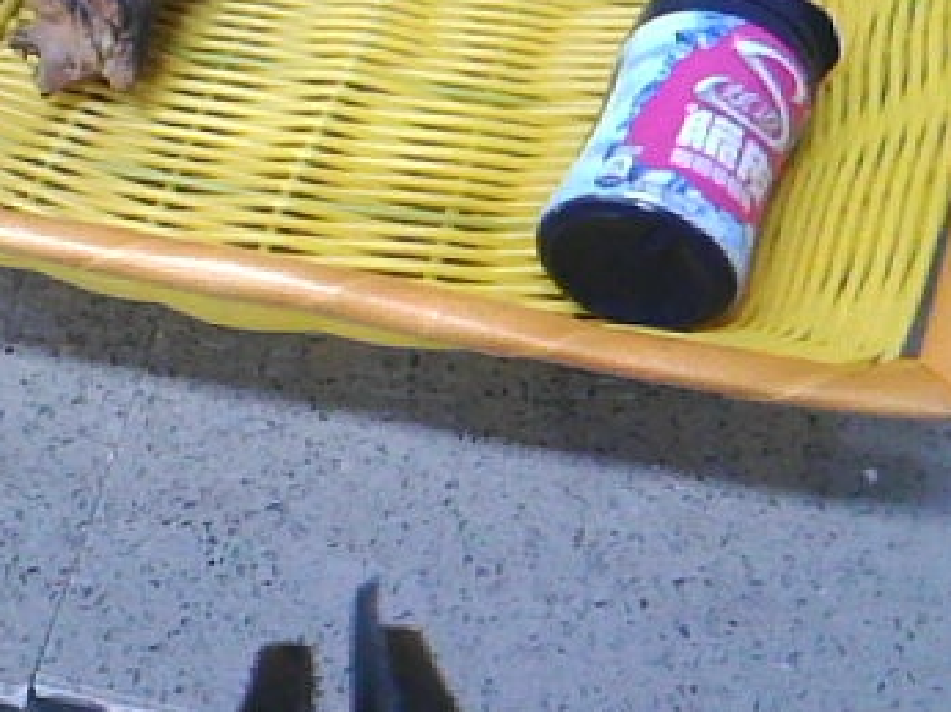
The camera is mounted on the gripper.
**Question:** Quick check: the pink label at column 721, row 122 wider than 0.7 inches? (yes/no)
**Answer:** yes

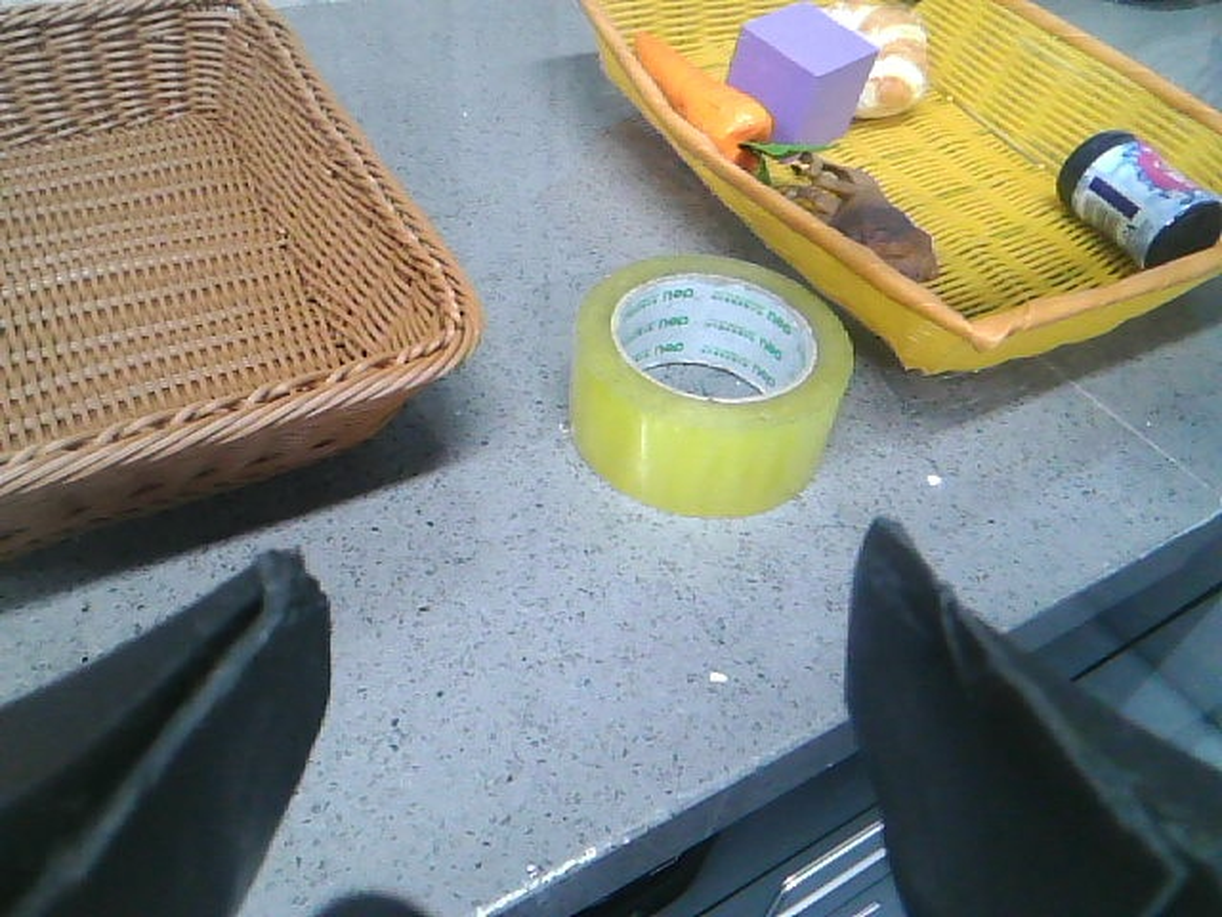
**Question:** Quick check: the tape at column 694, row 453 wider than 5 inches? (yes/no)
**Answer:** no

